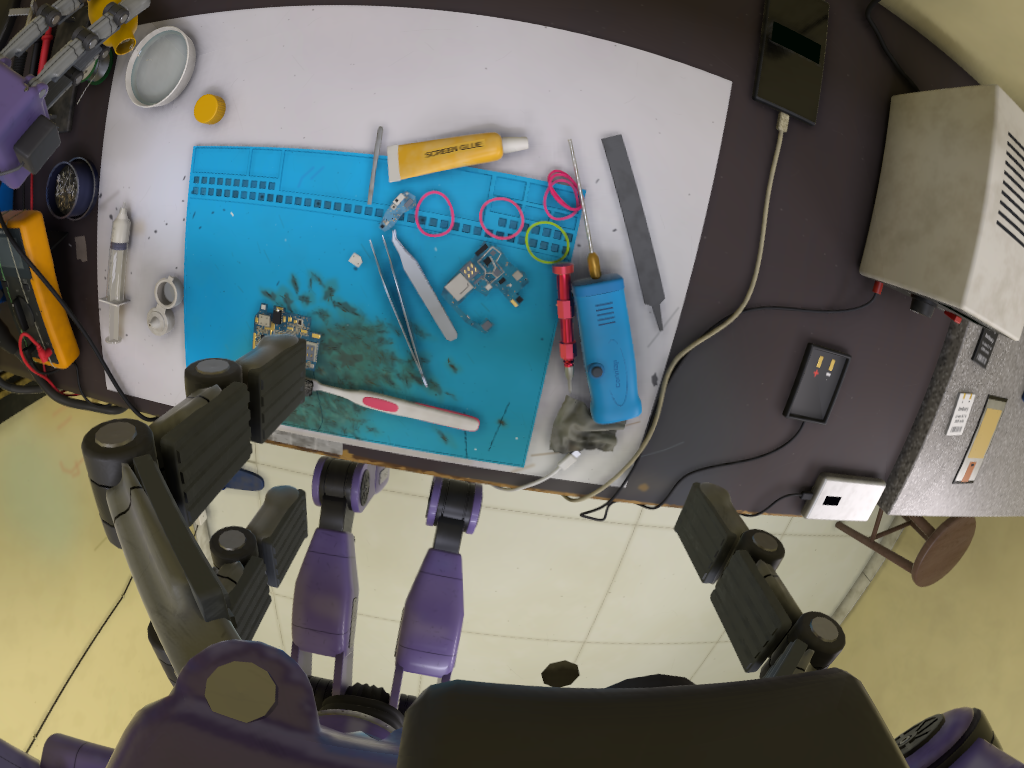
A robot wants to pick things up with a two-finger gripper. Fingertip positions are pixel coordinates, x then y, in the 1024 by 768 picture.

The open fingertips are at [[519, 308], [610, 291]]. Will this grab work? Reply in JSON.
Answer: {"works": false, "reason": "finger_hits_object"}

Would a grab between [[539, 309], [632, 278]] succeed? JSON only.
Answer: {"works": true}

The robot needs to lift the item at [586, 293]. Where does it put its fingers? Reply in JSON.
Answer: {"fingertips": [[540, 303], [628, 271]]}

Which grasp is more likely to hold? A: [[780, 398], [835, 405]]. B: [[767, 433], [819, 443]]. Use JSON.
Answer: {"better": "A", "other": "slips"}

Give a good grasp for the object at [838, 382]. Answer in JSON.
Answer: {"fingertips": [[784, 386], [838, 399]]}

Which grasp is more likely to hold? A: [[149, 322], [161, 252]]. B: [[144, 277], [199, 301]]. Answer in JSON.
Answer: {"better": "B", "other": "slips"}

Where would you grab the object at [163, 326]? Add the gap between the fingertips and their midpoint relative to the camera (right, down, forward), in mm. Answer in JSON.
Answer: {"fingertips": [[147, 334], [183, 271]], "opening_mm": 86, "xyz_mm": [-341, -78, 380]}

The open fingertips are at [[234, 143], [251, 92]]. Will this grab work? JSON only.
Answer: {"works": false, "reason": "misses"}

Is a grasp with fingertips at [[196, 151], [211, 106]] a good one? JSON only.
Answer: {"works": false, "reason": "finger_hits_object"}

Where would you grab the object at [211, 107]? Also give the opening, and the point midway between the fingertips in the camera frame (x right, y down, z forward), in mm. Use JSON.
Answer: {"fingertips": [[203, 134], [221, 85]], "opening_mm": 48, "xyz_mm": [-267, -244, 320]}

